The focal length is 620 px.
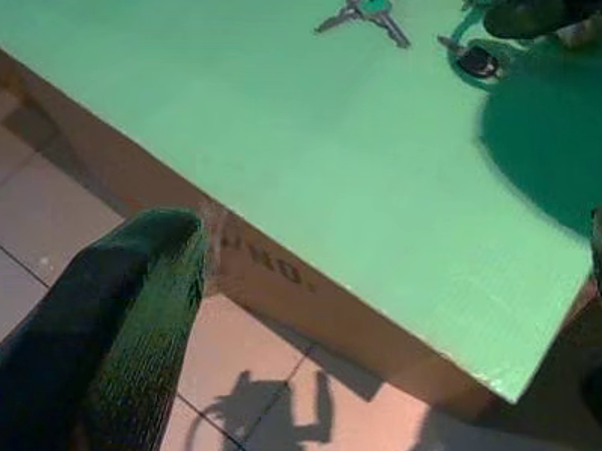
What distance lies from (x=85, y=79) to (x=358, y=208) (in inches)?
7.09

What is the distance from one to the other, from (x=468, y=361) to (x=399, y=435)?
51.1 centimetres

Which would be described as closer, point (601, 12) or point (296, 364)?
point (601, 12)

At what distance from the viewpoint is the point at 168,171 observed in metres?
0.345

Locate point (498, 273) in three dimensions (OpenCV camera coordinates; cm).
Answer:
(9.5, 2.3, 29.1)

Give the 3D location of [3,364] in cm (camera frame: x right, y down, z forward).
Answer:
(-2.9, 1.4, 6.4)

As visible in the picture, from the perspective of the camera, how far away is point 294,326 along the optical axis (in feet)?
2.567

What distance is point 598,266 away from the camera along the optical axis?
9.7 cm

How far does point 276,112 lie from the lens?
34.3 cm

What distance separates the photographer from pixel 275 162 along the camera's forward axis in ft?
1.076

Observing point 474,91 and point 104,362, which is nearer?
point 104,362

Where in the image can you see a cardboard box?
(297, 270)

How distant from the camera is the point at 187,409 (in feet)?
2.545

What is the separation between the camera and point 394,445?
740mm

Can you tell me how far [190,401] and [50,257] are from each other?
28.5cm

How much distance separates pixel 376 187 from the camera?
31.7 cm

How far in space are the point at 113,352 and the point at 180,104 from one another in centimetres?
29.6

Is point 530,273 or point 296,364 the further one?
point 296,364
